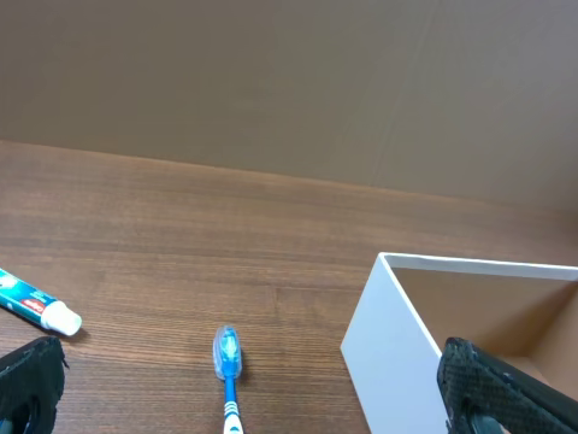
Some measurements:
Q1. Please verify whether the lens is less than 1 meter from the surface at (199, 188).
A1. yes

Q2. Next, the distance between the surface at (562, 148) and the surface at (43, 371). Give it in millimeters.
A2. It's about 788 millimeters.

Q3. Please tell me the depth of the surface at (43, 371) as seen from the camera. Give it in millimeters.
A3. Maybe 82 millimeters.

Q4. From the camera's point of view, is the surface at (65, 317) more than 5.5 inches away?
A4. yes

